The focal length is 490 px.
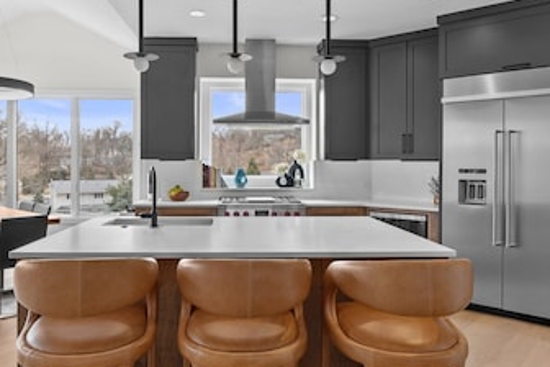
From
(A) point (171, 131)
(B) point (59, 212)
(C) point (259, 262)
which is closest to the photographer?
(C) point (259, 262)

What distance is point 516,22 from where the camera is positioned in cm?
393

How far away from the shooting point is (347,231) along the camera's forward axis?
262 centimetres

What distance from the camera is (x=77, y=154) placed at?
256 inches

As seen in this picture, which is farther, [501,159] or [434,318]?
[501,159]

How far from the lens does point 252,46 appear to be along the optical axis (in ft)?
16.9

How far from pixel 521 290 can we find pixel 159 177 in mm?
3532

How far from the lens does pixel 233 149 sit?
18.6 ft

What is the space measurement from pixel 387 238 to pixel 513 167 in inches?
79.8

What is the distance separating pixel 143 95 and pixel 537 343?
13.2 ft

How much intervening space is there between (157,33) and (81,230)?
9.49ft

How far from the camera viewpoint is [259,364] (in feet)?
5.71

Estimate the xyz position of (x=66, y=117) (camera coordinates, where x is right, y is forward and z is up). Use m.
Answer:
(-2.82, 6.47, 0.90)

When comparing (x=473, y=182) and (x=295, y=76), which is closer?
(x=473, y=182)

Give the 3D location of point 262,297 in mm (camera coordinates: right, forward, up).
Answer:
(-48, 1783, -403)

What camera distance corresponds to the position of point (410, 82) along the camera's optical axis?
495cm

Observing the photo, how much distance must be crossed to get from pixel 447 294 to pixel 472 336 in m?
2.09

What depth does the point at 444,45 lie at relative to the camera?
4.35m

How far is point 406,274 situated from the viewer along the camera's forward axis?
1.78 metres

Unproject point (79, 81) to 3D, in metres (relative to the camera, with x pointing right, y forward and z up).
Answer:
(-2.63, 6.42, 1.38)

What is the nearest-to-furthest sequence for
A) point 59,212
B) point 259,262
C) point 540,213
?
point 259,262
point 540,213
point 59,212

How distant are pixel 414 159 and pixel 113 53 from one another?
4.12 meters
